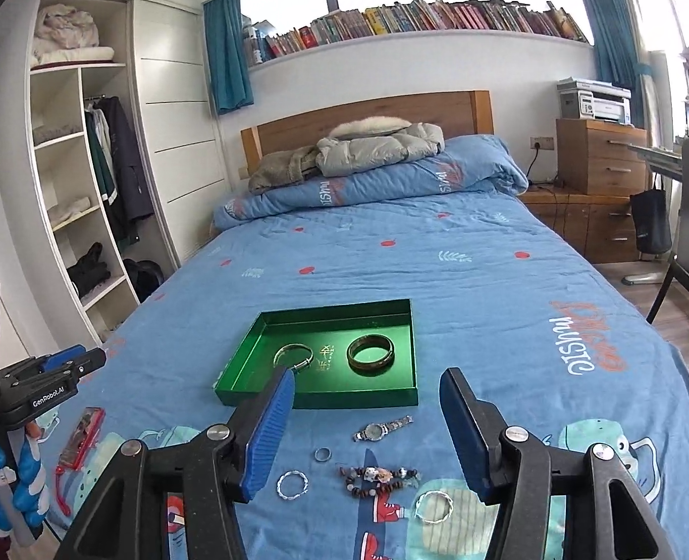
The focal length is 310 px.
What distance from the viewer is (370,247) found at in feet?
2.984

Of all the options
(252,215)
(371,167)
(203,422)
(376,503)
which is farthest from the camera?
(252,215)

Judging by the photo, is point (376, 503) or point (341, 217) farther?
point (341, 217)

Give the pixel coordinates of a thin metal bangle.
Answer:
[293, 357]

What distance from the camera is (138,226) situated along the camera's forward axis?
149.7 cm

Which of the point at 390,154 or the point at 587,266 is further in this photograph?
the point at 390,154

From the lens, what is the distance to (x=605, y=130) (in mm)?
1062

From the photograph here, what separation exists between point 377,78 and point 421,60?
0.287m

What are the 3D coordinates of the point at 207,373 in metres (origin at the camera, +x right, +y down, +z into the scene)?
(-0.254, 0.168, 0.514)

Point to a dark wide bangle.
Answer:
[371,353]

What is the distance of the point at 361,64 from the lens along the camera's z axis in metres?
1.547

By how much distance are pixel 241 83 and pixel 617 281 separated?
2.552 m

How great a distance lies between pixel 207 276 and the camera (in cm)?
95.8

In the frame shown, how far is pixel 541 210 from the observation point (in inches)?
53.07

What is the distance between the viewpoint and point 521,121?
4.910 feet

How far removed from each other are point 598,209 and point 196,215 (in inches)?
92.40

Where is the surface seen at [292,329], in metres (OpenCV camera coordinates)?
(-0.101, 0.095, 0.591)

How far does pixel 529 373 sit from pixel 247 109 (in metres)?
2.125

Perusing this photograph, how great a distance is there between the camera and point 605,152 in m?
1.120
